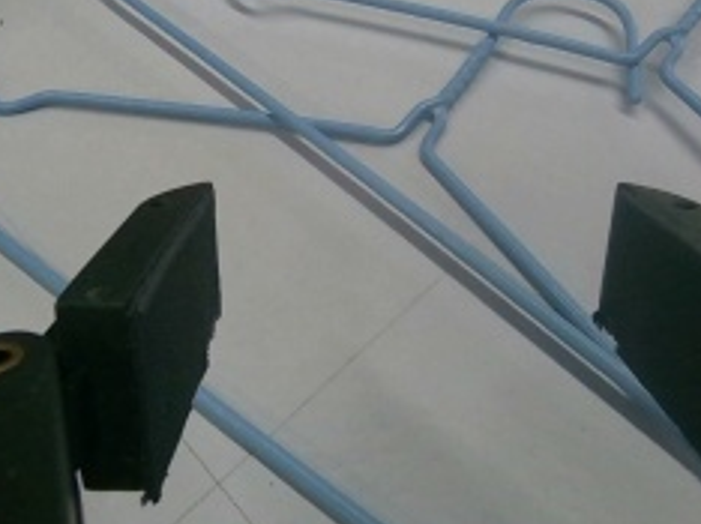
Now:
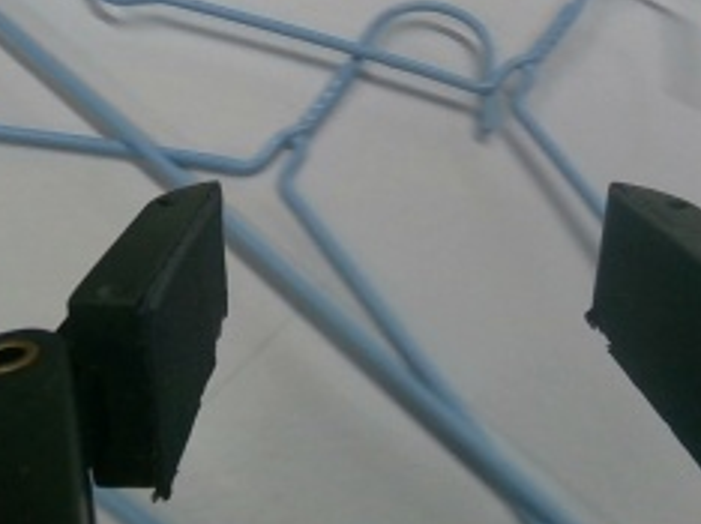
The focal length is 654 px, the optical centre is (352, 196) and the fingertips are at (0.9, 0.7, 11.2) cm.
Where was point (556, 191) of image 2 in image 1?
out of view
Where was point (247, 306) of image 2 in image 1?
[393, 268]
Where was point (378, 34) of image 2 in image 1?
[515, 13]
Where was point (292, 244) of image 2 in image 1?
[437, 208]
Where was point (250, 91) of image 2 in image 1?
[387, 69]
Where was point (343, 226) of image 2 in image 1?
[488, 190]
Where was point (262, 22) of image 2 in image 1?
[397, 5]
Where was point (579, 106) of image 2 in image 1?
out of view
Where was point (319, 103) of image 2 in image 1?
[456, 78]
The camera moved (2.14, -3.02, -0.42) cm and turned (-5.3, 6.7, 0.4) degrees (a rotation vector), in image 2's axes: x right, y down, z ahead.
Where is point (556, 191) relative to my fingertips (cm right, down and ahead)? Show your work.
Same point in image 1: out of view, so can't triangulate
Estimated depth ≈ 21.7 cm
Right of the camera = (x - centre x) · depth / focal length = (556 - 352) · 21.7 / 654 = 6.8 cm
Down from the camera = (y - centre y) · depth / focal length = (191 - 196) · 21.7 / 654 = -0.2 cm
Offset = (right, down, depth) - fingertips = (6.8, -0.2, 21.7) - (0.9, 0.7, 11.2) = (5.9, -0.9, 10.5) cm
Between the fingers? no
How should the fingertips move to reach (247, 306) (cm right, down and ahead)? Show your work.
Same point in image 1: (393, 268)
Lens distortion: small
With the camera's turn undone = (393, 268) rotated by (5.3, -6.7, -0.4) degrees = (317, 207)
Shift in y = 207 - 306 = -99 px
Pixels from centre = 207 - 196 = 11 px
Depth = (focal length · move down - pixels from centre · move ahead) / shift = (654 · (-3.02) - 11 · (-0.42)) / (-99) = (-1975.08 - (-4.62)) / (-99) = -1970.46 / (-99) = 19.9 cm
Right of the camera = (x - centre x) · depth / focal length = (247 - 352) · 19.9 / 654 = -3.2 cm
Down from the camera = (y - centre y) · depth / focal length = (306 - 196) · 19.9 / 654 = 3.3 cm
Offset = (right, down, depth) - fingertips = (-3.2, 3.3, 19.9) - (0.9, 0.7, 11.2) = (-4.1, 2.6, 8.7) cm
Between the fingers? no
